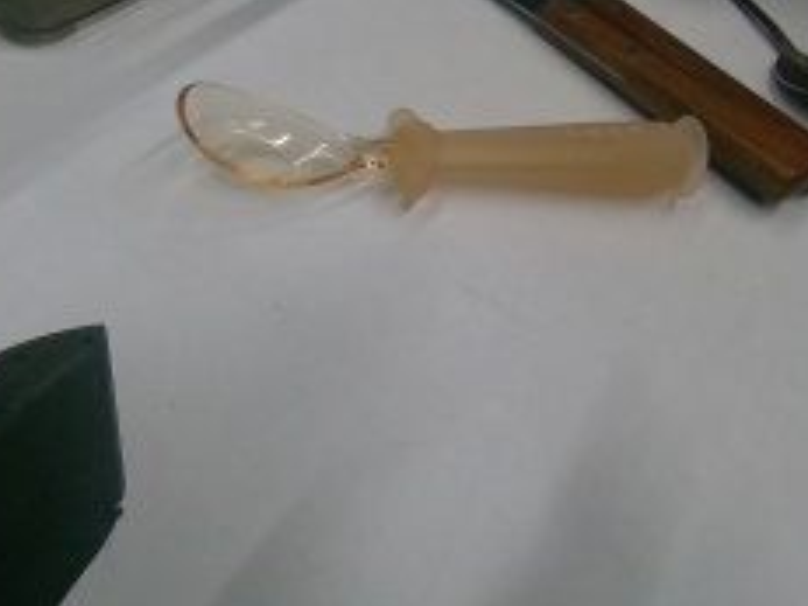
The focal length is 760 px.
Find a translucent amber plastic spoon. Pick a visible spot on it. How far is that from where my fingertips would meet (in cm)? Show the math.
Where the fingertips would meet: at (482, 344), depth: about 11.2 cm
Translucent amber plastic spoon: at (610, 159), depth: about 18.8 cm
Ahead = object depth - fingertip depth = 18.8 - 11.2 = 7.6 cm
Right of the fingertips: about 3.9 cm
Down from the fingertips: about -4.2 cm
Total distance = sqrt(ahead^2 + right^2 + down^2) = sqrt(7.6^2 + 3.9^2 + (-4.2)^2) = 9.5 cm
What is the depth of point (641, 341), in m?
0.17
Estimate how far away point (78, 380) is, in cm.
7.6
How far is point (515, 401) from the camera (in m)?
0.15
